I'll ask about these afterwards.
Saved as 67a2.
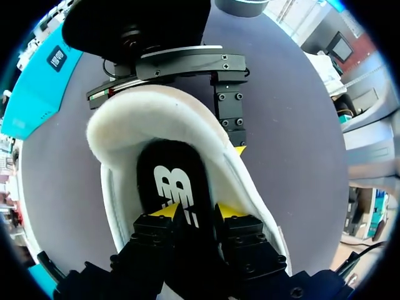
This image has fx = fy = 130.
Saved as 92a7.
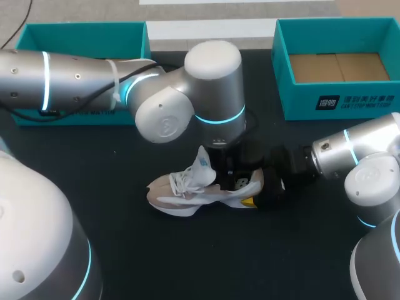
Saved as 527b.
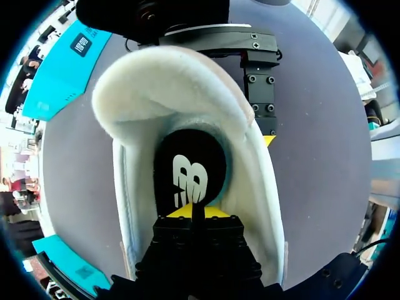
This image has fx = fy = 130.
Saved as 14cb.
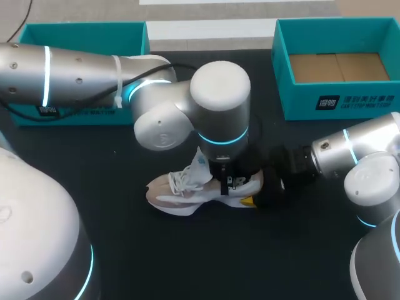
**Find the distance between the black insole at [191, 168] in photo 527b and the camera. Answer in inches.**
around 3.7 inches

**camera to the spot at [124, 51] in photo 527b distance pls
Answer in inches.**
around 6.8 inches

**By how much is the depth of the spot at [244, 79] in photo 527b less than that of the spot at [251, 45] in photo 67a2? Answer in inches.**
4.4 inches

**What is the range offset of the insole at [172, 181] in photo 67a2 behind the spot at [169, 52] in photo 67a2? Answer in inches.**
around 1.4 inches

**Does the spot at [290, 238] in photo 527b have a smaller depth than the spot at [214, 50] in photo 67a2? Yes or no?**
no

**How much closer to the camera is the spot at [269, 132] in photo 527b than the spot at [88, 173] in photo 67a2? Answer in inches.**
2.0 inches

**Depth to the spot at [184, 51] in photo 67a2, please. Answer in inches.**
around 2.6 inches

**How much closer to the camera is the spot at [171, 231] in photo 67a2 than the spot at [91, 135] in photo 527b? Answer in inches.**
3.4 inches

